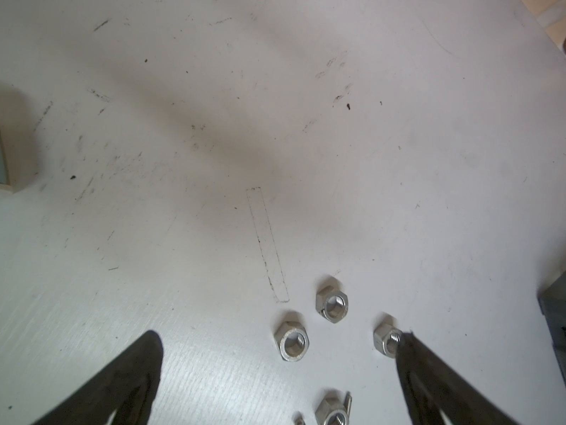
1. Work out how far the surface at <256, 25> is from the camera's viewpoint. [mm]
195
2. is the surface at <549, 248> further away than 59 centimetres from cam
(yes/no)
No
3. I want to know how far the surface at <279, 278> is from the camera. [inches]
7.6
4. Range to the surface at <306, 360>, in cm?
19.8
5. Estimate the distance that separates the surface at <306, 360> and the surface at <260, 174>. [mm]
149
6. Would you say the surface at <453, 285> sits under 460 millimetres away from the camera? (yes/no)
Yes
